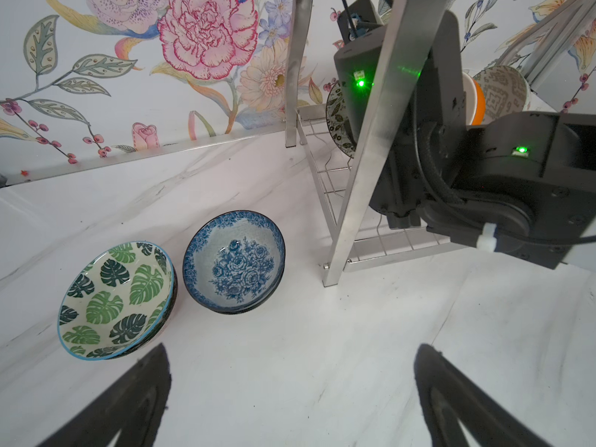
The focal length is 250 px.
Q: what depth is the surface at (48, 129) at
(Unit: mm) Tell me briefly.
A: The surface at (48, 129) appears at a camera distance of 411mm.
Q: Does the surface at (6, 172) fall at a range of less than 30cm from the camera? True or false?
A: false
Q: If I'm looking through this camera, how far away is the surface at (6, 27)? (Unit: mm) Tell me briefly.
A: Seen from the camera, the surface at (6, 27) lies at a depth of 311mm.
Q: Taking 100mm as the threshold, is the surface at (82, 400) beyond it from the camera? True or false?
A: true
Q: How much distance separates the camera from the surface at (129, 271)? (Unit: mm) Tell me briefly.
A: From the viewpoint of this photo, the surface at (129, 271) is 314mm away.
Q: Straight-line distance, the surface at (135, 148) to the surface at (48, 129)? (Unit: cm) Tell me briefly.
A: The surface at (135, 148) and the surface at (48, 129) are 12.6cm apart.
